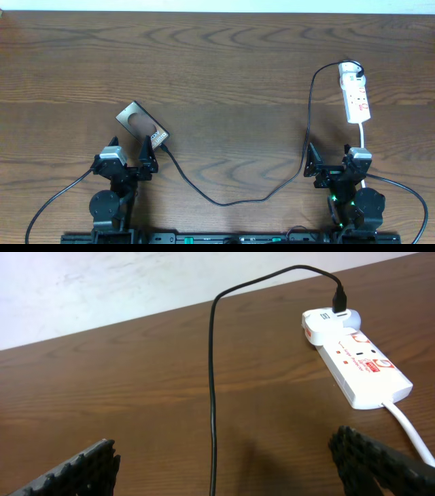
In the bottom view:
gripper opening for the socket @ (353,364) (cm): 7.0
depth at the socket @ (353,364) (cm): 27.5
